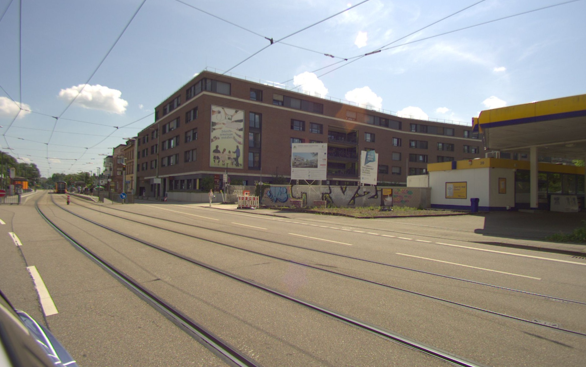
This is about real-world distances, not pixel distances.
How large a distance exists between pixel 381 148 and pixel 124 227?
55.7 m

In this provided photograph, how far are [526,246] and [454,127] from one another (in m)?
68.4

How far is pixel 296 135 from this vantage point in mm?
49831

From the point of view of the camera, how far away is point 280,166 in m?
48.1

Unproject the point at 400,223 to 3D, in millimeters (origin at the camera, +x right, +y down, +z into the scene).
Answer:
(5701, 2073, 16468)

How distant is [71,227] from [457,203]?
23408 mm

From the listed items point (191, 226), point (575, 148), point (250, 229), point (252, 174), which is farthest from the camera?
point (252, 174)

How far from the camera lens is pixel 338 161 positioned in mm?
55553

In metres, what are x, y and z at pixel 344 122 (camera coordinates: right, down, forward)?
(9.26, -10.73, 55.84)

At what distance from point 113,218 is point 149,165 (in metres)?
51.7

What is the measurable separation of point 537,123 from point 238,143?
35296 millimetres

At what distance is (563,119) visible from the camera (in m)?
14.5

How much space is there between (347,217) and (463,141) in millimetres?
64086

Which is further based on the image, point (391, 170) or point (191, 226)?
point (391, 170)

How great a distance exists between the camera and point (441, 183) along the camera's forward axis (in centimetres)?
2422

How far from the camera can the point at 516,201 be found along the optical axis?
21.7 metres

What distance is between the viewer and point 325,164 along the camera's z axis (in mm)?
25529

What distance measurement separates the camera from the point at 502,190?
69.4 ft

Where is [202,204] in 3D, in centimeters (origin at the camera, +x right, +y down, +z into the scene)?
(-1013, 229, 3415)

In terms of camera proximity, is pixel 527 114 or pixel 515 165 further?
pixel 515 165

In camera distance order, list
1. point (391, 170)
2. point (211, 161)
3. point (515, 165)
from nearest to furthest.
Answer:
point (515, 165) → point (211, 161) → point (391, 170)

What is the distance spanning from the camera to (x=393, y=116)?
63242 mm

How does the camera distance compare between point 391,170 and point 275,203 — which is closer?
point 275,203
